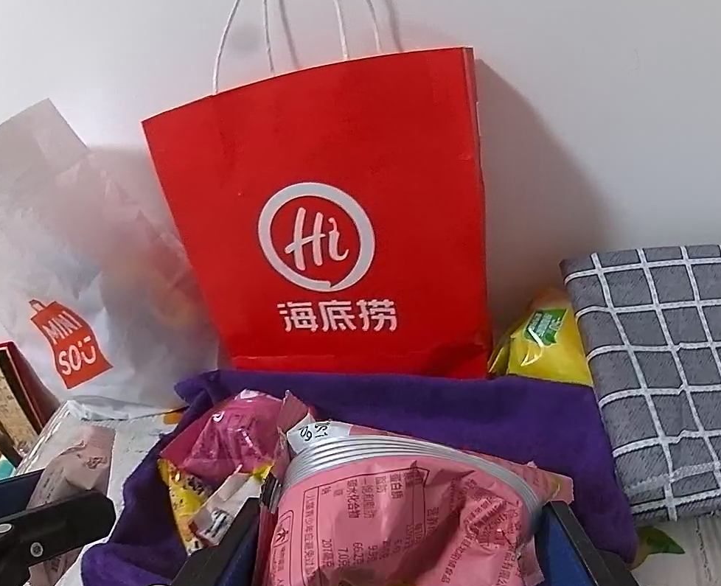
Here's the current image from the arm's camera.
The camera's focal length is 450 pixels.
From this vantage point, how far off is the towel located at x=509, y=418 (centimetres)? Measured from the camera, the towel located at x=509, y=418 is 31.4cm away.
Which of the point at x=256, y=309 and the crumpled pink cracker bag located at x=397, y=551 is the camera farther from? Of the pair the point at x=256, y=309 and the crumpled pink cracker bag located at x=397, y=551, the one farther out is the point at x=256, y=309.
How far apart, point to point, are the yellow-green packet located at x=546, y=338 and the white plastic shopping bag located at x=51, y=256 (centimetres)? The vector from the yellow-green packet located at x=546, y=338 to the white plastic shopping bag located at x=51, y=256 has a length of 40.6cm.
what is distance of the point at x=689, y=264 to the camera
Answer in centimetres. The distance between the lens and the point at x=689, y=264 is 31.6cm.
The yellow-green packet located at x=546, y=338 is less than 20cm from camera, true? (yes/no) no
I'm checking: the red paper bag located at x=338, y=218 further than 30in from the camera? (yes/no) no
